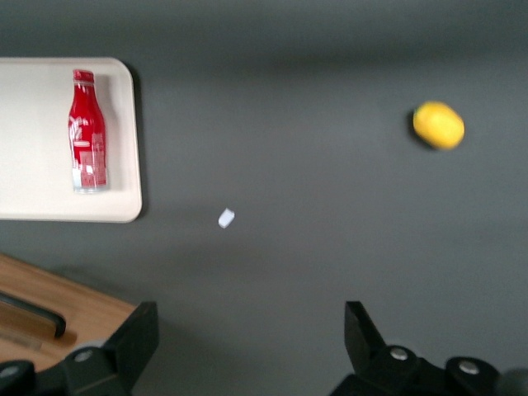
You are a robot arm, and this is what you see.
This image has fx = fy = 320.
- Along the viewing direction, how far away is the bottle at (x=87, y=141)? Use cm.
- Approx. 50.5 cm
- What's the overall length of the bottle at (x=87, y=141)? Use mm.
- Approx. 189 mm
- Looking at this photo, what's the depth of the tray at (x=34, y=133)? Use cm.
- Approx. 53.8 cm
